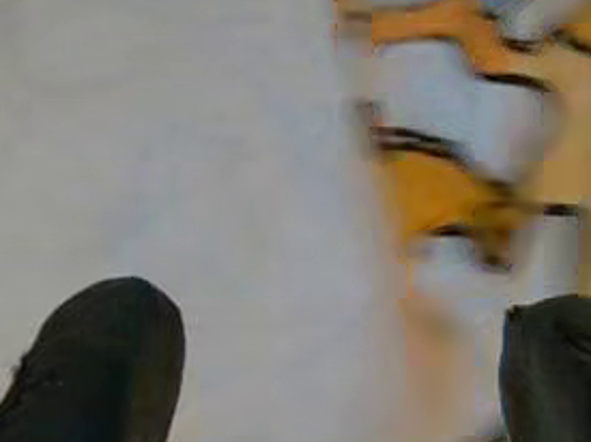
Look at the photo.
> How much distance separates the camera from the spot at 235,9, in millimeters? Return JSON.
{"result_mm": 544}
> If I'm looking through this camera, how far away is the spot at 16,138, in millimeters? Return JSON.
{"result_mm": 469}
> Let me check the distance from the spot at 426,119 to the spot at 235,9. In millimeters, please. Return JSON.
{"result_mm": 184}
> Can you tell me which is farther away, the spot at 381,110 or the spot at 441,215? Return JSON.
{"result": "spot at 381,110"}
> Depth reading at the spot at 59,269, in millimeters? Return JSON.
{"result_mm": 384}
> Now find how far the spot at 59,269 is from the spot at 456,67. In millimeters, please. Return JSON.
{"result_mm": 211}
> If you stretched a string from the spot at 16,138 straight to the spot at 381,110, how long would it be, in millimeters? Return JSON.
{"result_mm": 194}
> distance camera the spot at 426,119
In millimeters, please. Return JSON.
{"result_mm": 411}
